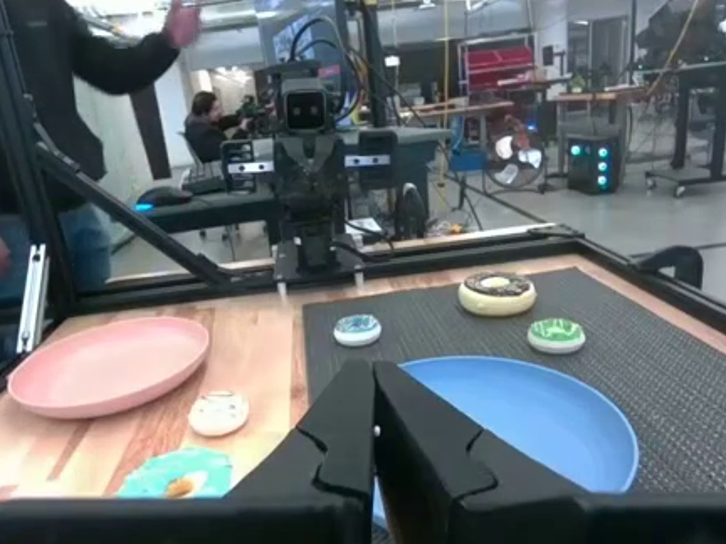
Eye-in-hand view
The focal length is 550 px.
| fingertip offset to the white donut seen at column 217, row 415 | left 3.7 inches, down 7.8 inches, forward 11.2 inches |
